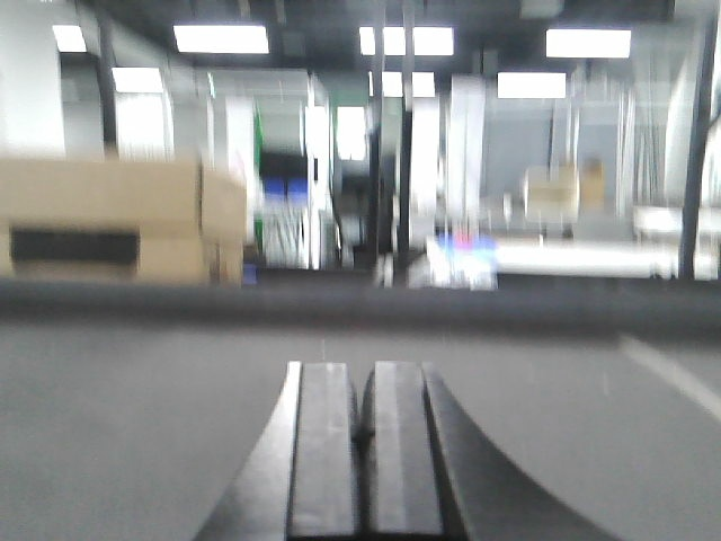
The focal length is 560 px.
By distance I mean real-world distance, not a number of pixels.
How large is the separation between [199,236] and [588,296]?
671mm

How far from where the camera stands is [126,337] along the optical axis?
0.903m

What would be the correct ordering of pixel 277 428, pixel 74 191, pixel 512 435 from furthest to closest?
pixel 74 191
pixel 512 435
pixel 277 428

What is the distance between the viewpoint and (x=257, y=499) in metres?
0.077

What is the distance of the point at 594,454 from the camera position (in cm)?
53.3

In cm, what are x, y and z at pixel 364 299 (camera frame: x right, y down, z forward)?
(0.9, 8.0, 93.7)

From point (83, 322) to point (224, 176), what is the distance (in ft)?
1.191

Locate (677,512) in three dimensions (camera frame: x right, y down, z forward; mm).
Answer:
(252, 206, 441)

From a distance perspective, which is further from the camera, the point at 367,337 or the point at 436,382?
the point at 367,337

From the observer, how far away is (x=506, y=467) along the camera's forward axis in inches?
3.26

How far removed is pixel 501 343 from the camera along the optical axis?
2.922ft

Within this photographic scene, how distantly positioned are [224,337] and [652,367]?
0.641 m

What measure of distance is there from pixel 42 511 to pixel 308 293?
55.0 centimetres

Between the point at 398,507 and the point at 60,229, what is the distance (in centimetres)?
106.2

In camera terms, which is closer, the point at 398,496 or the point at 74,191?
the point at 398,496

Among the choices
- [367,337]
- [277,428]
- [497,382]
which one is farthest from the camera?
[367,337]

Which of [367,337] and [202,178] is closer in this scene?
[367,337]

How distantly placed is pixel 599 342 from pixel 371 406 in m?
0.905

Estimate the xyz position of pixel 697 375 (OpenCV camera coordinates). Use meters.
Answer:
(0.455, 0.167, 0.753)

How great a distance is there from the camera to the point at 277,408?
3.80 inches

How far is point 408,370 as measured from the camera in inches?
4.29

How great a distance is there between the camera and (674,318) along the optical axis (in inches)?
35.88

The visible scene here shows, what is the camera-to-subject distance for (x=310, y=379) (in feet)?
0.334
